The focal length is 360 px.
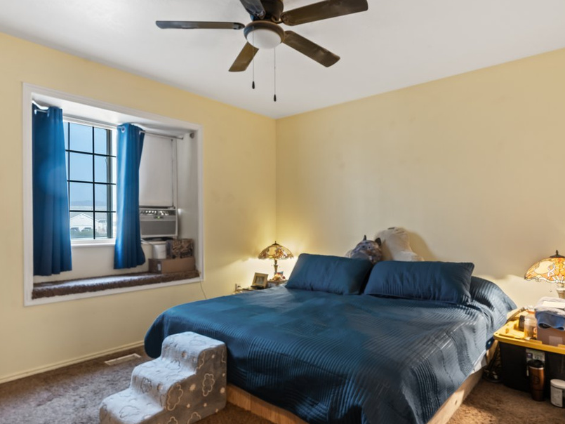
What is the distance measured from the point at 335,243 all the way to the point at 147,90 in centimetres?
261

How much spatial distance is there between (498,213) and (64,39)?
3.86m

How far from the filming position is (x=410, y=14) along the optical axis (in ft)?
8.15

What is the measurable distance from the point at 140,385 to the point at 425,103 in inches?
136

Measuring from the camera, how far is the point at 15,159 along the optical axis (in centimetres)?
295

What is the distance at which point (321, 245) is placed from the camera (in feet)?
14.6

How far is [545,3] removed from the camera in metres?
2.33

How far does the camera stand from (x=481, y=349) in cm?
235

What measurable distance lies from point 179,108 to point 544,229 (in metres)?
3.67

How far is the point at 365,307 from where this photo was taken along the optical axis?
8.90ft

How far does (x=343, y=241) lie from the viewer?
424 centimetres

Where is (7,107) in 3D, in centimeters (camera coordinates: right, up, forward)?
(-210, 79, 292)

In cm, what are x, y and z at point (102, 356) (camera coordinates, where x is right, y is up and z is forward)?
(-163, -133, 333)

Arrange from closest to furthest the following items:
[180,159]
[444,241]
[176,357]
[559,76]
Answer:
[176,357], [559,76], [444,241], [180,159]

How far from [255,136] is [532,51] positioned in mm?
3045

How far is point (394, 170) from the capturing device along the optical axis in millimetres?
3854

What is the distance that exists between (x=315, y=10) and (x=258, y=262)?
3333 millimetres

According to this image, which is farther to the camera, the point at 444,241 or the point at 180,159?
the point at 180,159

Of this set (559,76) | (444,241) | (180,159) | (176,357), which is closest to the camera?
(176,357)

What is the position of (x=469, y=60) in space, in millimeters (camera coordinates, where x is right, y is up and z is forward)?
(1640, 1314, 3160)

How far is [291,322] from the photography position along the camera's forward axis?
7.67 feet

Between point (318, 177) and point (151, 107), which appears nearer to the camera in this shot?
point (151, 107)
